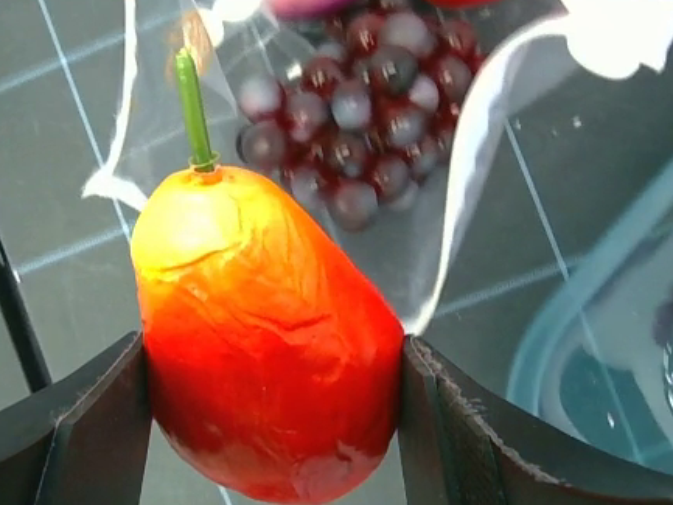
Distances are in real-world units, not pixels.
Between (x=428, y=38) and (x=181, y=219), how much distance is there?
190mm

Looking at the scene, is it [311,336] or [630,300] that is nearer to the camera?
[311,336]

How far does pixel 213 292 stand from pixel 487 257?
248mm

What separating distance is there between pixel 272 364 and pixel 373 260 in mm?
225

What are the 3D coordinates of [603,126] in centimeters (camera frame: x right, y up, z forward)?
(14.1, 6.7, 33.6)

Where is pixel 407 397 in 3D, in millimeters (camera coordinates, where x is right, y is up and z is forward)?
(14, -30, 125)

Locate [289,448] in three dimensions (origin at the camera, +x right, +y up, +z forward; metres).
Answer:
(-0.009, -0.039, 0.118)

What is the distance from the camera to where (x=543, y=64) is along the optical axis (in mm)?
338

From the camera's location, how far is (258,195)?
0.367 feet

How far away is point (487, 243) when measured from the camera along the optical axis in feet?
1.097

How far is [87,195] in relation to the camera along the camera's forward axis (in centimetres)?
33.7

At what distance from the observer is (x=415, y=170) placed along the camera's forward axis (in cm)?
26.0

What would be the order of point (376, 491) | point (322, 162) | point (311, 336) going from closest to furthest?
1. point (311, 336)
2. point (322, 162)
3. point (376, 491)

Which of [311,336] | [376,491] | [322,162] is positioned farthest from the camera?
[376,491]

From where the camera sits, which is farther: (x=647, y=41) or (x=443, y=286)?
(x=443, y=286)

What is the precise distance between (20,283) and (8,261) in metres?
0.016

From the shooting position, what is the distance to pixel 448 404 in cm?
10.0

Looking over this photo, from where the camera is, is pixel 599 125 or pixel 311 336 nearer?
pixel 311 336

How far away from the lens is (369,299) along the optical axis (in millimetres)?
125

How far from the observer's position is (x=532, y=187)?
0.335 metres

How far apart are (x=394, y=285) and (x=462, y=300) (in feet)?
0.123

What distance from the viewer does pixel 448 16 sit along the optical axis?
1.096 ft

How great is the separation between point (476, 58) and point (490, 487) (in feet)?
0.792
